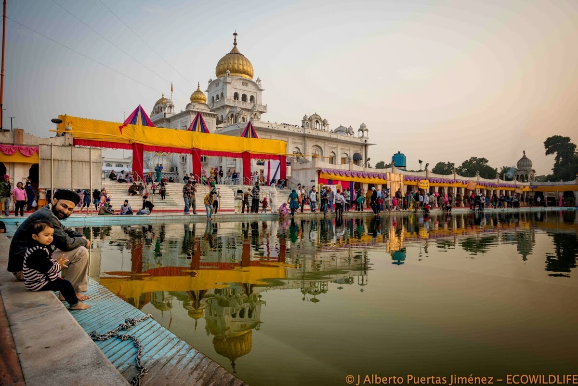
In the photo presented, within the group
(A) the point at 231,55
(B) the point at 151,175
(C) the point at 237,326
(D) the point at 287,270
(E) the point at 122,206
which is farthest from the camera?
(A) the point at 231,55

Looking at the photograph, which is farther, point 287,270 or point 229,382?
point 287,270

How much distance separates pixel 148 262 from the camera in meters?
5.76

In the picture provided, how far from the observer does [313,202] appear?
69.2ft

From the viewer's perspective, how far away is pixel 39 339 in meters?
2.27

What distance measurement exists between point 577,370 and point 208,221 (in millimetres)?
13238

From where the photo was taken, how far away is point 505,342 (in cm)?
270

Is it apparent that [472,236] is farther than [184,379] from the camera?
Yes

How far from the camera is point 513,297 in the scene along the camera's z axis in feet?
12.7

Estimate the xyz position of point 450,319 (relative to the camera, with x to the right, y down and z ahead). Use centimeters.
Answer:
(132, 103, 317)

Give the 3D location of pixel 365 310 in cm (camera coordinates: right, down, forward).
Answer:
(67, 103, 339)

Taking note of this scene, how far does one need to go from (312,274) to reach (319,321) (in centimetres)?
176

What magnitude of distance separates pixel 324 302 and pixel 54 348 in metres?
2.23

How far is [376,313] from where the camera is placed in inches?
131

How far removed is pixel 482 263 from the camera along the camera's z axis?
5.84 metres

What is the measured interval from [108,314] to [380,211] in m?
22.0

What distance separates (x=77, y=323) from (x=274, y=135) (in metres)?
41.9

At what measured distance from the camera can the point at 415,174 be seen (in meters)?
35.4

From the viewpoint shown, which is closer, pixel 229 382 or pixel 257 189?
pixel 229 382

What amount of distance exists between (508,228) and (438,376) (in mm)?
12389

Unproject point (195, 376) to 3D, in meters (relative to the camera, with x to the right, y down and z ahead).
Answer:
(-0.51, 0.99, 2.11)

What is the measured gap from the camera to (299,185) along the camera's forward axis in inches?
898

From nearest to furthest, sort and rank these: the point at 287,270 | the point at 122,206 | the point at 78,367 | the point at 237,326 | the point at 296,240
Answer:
the point at 78,367
the point at 237,326
the point at 287,270
the point at 296,240
the point at 122,206
